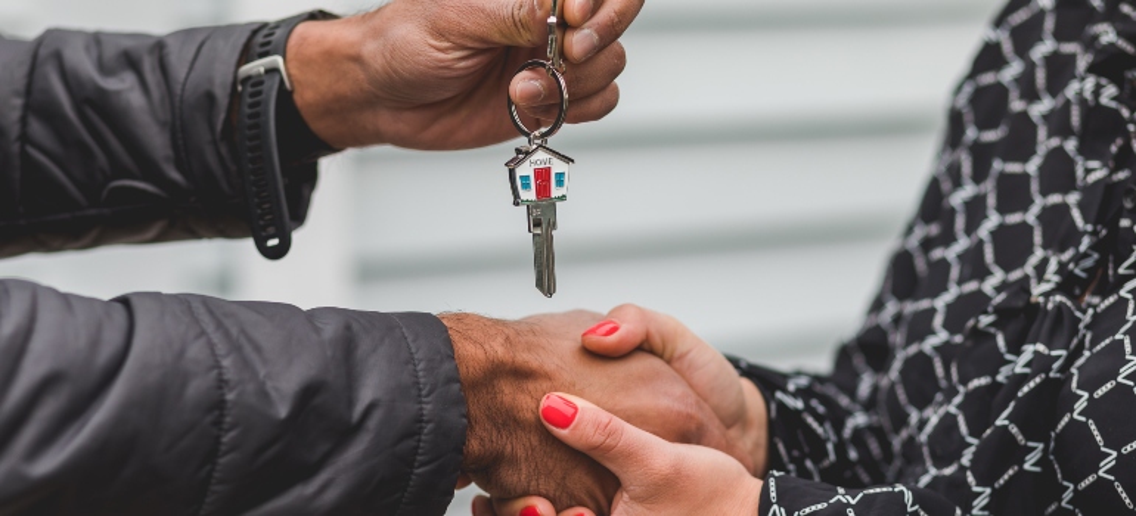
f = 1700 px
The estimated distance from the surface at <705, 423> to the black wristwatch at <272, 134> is 195 mm.
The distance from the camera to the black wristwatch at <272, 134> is 640 mm.
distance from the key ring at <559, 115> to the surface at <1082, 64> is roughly 217 mm
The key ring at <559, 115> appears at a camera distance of 574 mm.
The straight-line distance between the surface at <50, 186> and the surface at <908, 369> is 338 mm.
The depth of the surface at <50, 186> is 649 mm.
